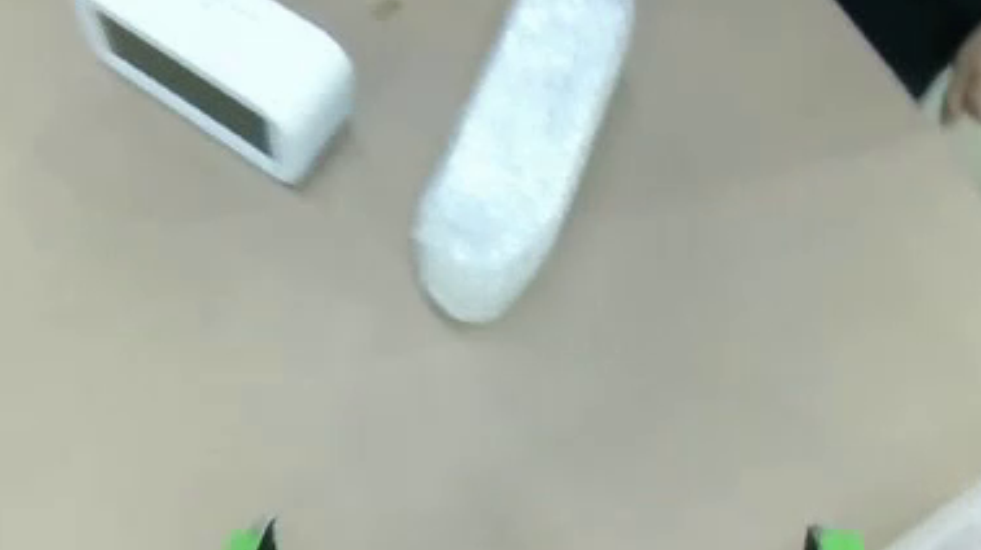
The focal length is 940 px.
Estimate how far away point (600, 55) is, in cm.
40.4
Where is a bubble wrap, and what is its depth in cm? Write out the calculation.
Location: (494, 208)
Edges: (468, 108), (584, 161)
Size in pixels = sqrt((584 - 468)**2 + (161 - 108)**2) = 128 px
True size ~ 5.3 cm
Depth = focal length * true size / size in pixels = 940 * 5.3 / 128 = 38.9 cm
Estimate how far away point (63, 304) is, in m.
0.42
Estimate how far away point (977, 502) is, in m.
0.34
